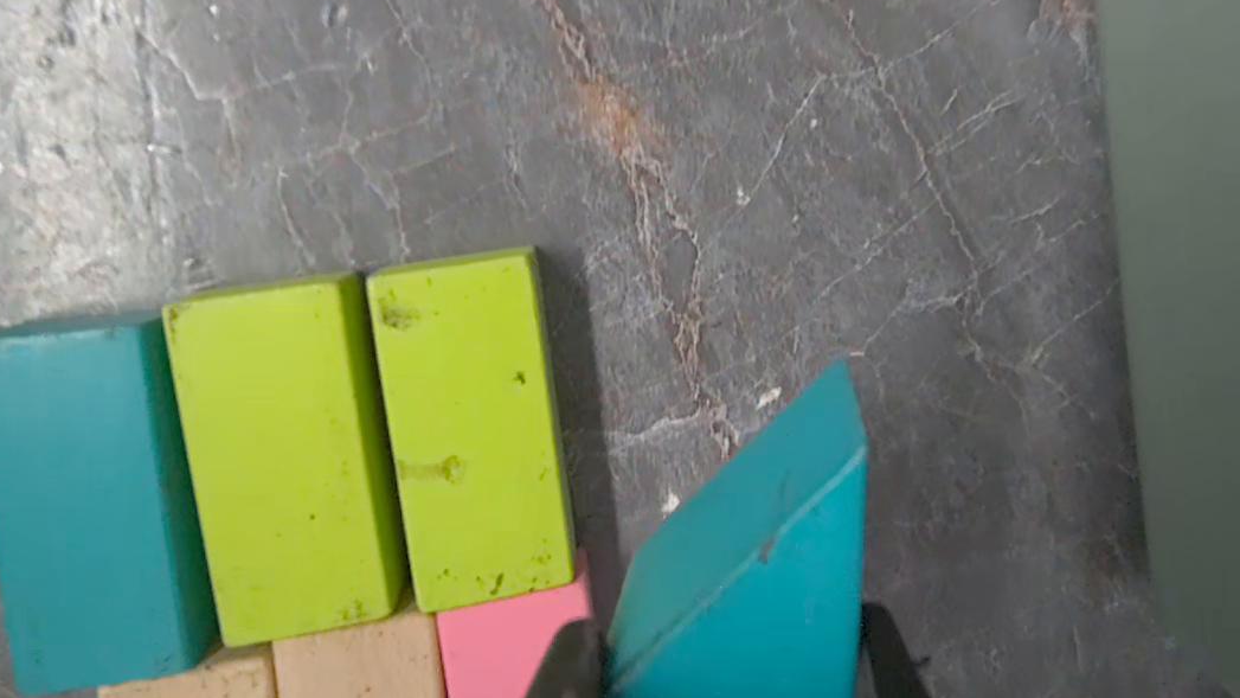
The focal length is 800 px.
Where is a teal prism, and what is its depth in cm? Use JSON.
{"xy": [94, 525], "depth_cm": 14.0}
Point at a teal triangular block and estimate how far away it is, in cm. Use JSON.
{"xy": [733, 628], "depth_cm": 8.0}
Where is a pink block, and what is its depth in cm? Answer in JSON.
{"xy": [496, 638], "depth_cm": 15.4}
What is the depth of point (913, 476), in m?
0.181
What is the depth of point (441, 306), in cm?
14.6
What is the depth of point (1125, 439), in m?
0.190
